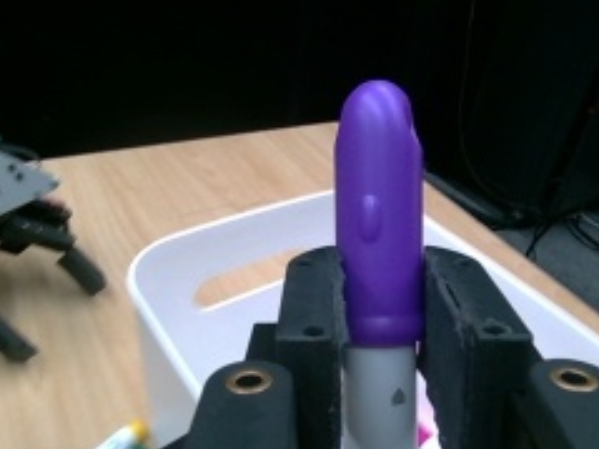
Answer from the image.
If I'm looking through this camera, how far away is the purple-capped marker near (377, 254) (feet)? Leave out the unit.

0.3

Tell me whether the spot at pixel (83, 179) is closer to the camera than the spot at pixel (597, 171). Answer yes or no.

yes

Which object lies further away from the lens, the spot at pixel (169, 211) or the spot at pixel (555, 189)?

spot at pixel (555, 189)

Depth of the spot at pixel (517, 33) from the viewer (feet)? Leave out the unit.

5.2

